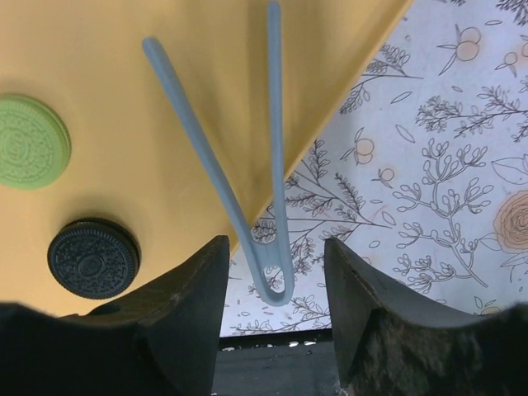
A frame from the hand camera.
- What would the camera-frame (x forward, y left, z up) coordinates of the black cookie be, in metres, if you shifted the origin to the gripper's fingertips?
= [0.041, 0.098, -0.011]
